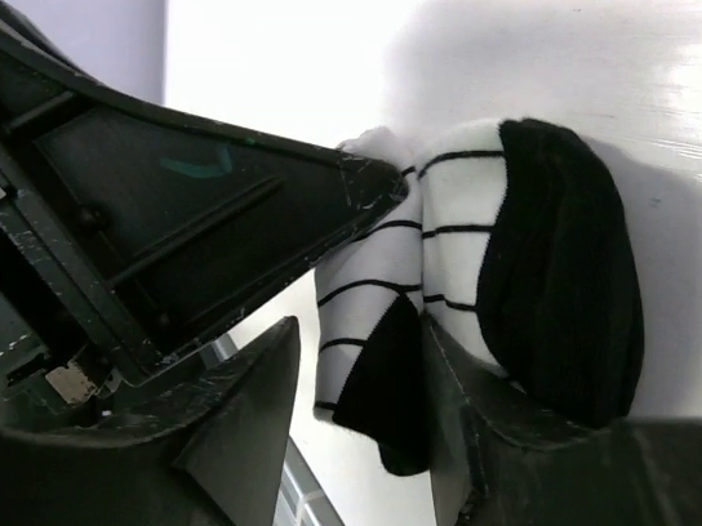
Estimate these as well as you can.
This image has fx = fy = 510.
Prompt: How long would a straight line from the spot at pixel column 9, row 343 to the spot at pixel column 612, row 38 be (centimeters)? No need to be exact. Don't use digits.
Response: Fourteen centimetres.

Prompt: Need depth of the spot at pixel column 199, row 417 from the camera. Answer in centimeters. No need to be exact. Don't use digits.
Response: Eight centimetres.

Prompt: How far into the scene is the spot at pixel column 247, row 506, counting from the camera (centimeters)? No need to be exact. Don't use digits.
Response: Ten centimetres.

